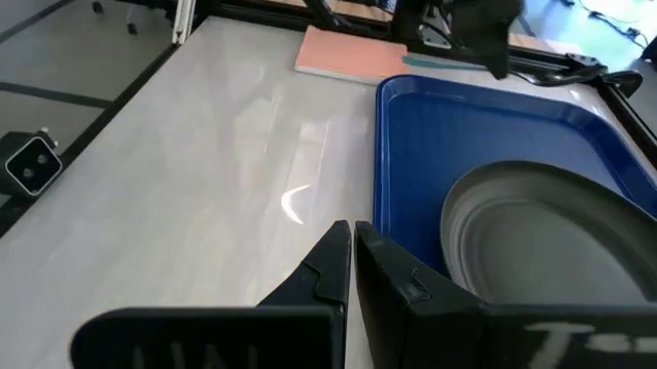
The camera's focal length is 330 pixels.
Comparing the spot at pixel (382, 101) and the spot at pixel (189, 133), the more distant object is the spot at pixel (382, 101).
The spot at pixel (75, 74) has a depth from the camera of 189.3 cm.
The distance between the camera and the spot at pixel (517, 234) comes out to 34.4 cm.
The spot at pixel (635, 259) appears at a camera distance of 33.3 cm.
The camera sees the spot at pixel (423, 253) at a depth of 32.6 cm.
